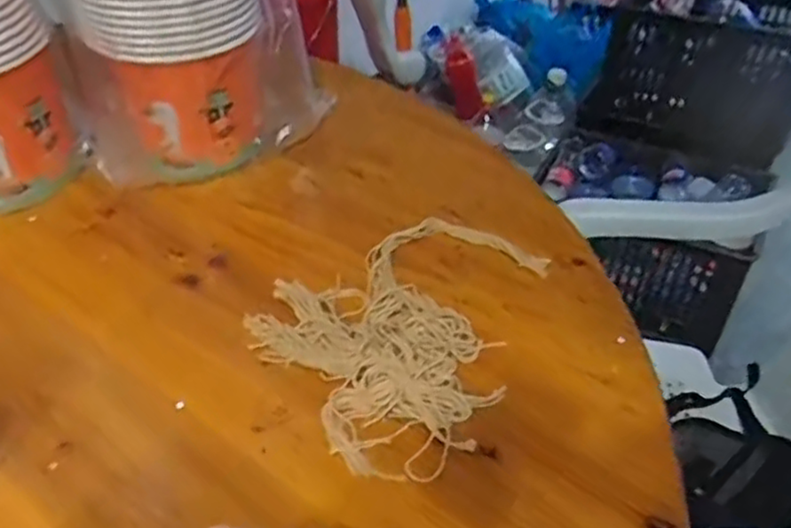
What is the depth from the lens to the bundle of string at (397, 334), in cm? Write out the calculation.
Edge pixels: (250, 348), (550, 260)
Physical size across the line of sight ≈ 24.8 cm
Size in the image = √((550 - 250)² + (348 - 260)²) = 313 px
Focal length ≈ 690 px
Depth = focal length × physical size / size in the image = 690 × 24.8 / 313 = 54.7 cm
